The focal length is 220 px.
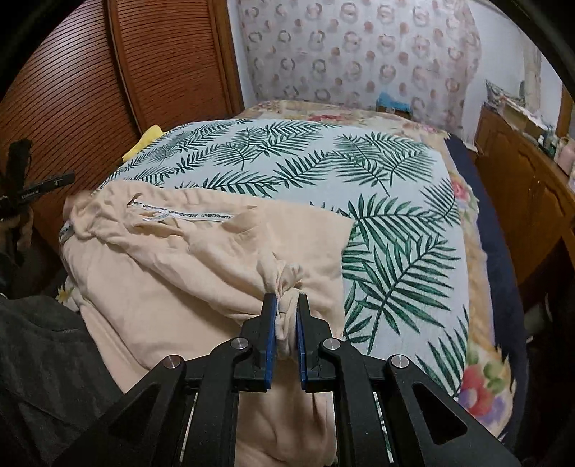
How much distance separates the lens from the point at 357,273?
0.164 m

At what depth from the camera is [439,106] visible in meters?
1.293

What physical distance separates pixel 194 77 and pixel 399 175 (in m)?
1.252

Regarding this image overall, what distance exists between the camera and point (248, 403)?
109 mm

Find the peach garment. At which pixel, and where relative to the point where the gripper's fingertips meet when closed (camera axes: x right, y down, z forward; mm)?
[201, 284], offset (-62, -9, 23)

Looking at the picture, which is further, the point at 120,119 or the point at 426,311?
the point at 120,119

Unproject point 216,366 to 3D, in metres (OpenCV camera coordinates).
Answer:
(-0.023, 0.040, 0.064)

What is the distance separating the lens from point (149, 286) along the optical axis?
0.571 ft

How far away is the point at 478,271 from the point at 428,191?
354mm

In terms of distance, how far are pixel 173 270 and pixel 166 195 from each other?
0.125 metres

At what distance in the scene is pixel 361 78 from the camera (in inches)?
57.70

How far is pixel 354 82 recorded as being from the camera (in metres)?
1.524

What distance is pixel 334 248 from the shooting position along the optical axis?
166mm

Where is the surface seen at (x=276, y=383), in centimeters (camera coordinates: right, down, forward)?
(-0.5, 8.1, 11.5)

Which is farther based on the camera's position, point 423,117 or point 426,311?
point 423,117

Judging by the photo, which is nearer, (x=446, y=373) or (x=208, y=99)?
(x=446, y=373)

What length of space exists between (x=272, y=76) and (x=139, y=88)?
154.8cm

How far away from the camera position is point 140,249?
19.1cm
